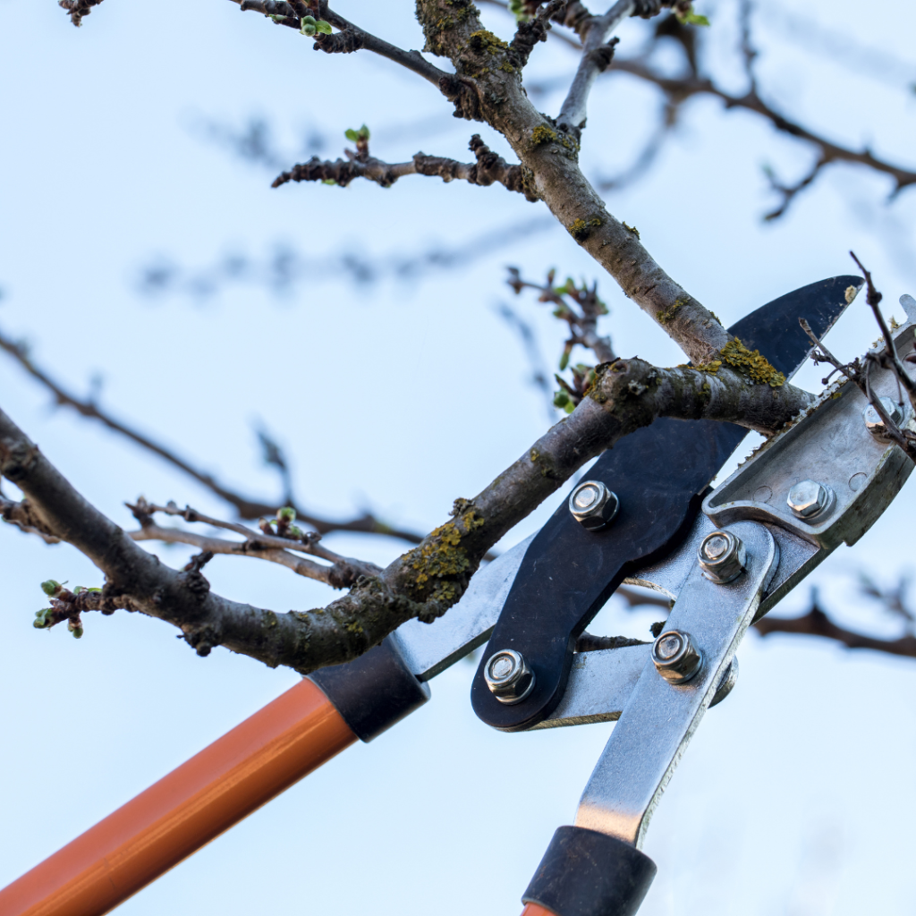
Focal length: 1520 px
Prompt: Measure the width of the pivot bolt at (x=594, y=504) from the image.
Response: 1.3 cm

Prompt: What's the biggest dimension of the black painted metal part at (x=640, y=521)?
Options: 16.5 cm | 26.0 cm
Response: 16.5 cm

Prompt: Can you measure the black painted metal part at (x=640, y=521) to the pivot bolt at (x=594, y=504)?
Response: 1.4 cm

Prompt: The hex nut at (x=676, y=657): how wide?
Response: 1.4 cm

